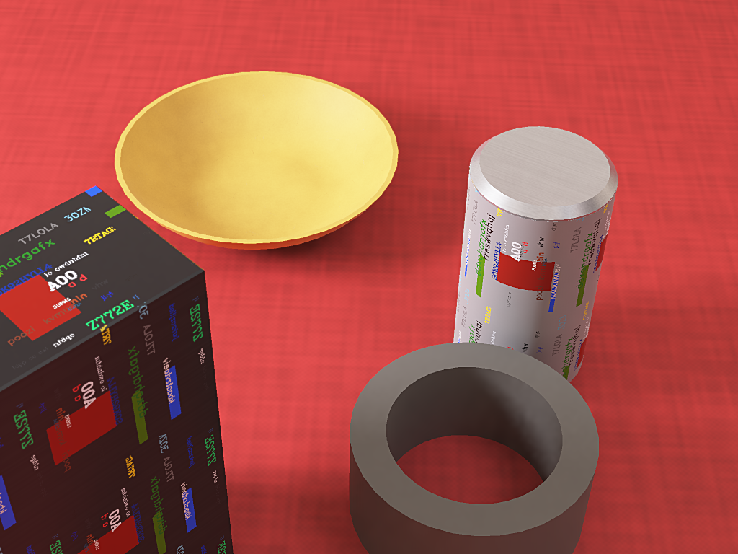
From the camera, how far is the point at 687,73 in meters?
0.816

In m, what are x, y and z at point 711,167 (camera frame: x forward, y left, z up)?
(0.742, -0.209, 0.066)

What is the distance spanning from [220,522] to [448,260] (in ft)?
0.754

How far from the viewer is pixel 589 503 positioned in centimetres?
55.7

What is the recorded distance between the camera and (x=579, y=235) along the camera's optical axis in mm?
530

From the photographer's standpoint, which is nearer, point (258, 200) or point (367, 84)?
point (258, 200)

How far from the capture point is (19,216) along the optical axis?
69.8cm

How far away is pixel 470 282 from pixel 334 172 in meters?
0.179

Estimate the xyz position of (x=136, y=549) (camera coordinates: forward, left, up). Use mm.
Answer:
(471, 90, -105)

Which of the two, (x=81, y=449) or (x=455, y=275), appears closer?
(x=81, y=449)

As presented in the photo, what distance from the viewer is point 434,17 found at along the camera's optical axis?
2.833 feet

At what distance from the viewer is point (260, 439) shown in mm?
581

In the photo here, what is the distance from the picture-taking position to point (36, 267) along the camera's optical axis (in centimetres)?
41.2

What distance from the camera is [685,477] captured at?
22.40 inches

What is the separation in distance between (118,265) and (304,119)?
13.75 inches

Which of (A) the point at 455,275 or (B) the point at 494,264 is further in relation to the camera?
(A) the point at 455,275

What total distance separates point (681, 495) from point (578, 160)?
16.1 cm
